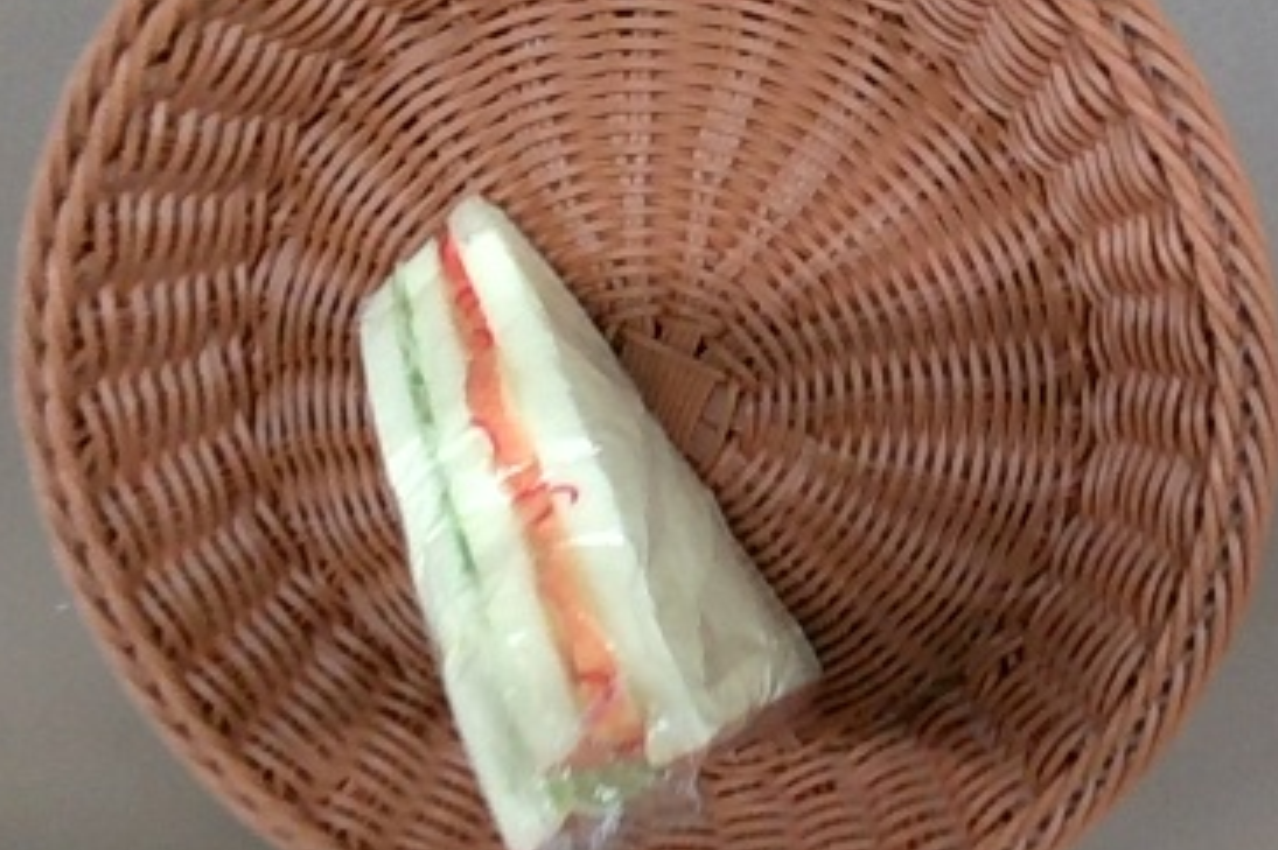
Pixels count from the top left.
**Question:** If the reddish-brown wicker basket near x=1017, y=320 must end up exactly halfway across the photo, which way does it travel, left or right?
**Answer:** left

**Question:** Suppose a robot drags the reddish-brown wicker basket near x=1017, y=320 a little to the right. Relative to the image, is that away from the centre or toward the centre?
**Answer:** away from the centre

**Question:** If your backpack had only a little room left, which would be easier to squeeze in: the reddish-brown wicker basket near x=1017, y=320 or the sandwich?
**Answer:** the sandwich

